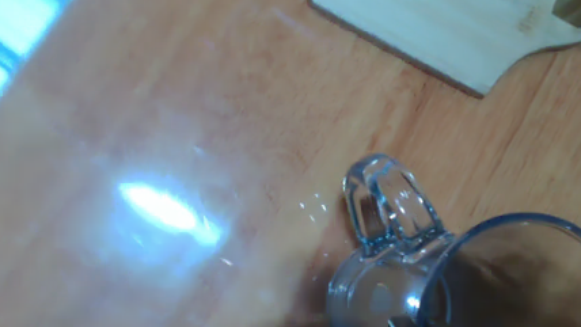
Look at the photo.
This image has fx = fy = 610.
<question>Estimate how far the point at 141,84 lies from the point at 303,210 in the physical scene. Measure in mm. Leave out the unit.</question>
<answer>119</answer>
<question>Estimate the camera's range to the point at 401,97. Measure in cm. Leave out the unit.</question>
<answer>37.6</answer>
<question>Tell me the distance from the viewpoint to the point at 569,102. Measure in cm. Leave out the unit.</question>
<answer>38.8</answer>
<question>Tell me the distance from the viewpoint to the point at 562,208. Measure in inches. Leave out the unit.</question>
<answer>14.9</answer>
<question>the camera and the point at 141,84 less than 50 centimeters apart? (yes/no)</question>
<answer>Yes.</answer>
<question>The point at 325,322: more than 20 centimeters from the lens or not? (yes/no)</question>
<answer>Yes.</answer>
